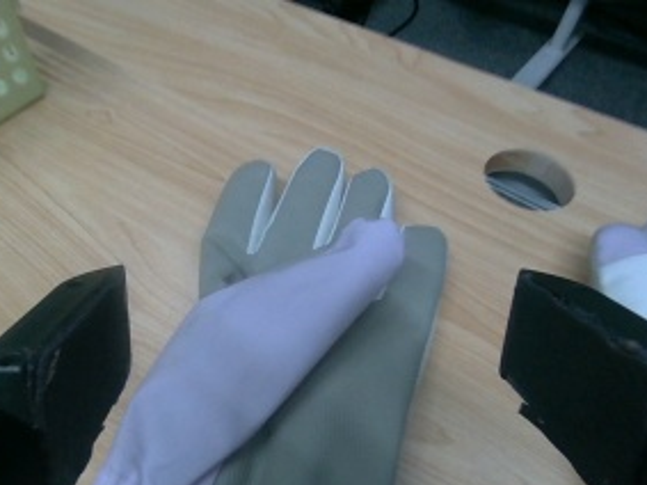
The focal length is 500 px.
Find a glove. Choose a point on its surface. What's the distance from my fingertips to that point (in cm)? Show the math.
Where the fingertips would meet: at (305, 303), depth ≈ 11.2 cm
Glove: at (286, 342), depth ≈ 17.9 cm
Ahead = object depth − fingertip depth = 17.9 − 11.2 = 6.7 cm
Right of the fingertips ≈ -0.2 cm
Down from the fingertips ≈ 1.8 cm
Total distance = √(ahead² + right² + down²) = √(6.7² + (-0.2)² + 1.8²) = 6.9 cm
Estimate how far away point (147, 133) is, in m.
0.31
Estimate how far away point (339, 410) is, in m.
0.18
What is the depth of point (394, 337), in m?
0.20
